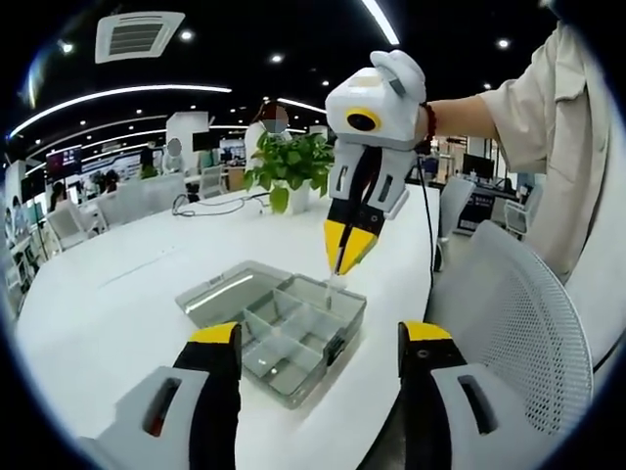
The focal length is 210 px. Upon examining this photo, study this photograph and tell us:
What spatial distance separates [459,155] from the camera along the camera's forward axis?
155.18 inches

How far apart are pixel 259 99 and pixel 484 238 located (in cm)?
580.2

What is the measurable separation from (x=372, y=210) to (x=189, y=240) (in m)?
0.556

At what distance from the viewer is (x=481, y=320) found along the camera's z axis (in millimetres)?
160

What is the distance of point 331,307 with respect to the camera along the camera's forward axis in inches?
10.97

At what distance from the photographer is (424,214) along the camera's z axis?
77.1 cm

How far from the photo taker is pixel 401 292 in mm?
323

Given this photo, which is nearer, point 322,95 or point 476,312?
point 476,312

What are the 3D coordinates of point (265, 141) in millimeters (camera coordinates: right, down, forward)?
(-197, -350, 705)

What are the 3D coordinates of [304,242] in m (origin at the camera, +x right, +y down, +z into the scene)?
(-0.033, 0.020, 0.518)

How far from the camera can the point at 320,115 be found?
5.338 metres

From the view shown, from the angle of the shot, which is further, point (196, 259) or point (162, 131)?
point (162, 131)

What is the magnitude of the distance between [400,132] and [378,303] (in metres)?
0.252

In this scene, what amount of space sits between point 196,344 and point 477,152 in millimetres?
5291

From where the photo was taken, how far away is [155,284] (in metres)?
0.314

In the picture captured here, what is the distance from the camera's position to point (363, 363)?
0.656ft

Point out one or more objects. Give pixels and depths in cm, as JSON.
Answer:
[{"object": "box", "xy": [261, 344], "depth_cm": 22.5}]

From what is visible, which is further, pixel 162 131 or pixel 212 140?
pixel 162 131
